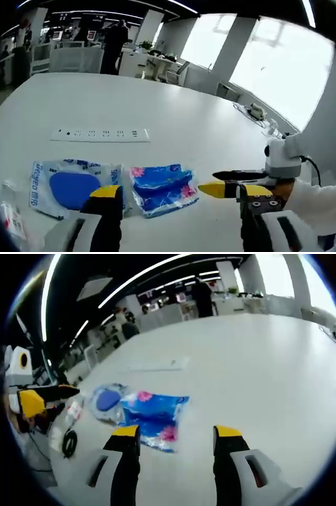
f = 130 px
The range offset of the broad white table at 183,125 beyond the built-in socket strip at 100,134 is 0.18 meters.
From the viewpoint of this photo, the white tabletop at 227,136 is 0.54 meters away.
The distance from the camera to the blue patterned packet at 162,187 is 0.23 meters.
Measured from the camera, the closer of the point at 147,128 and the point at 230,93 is the point at 147,128.
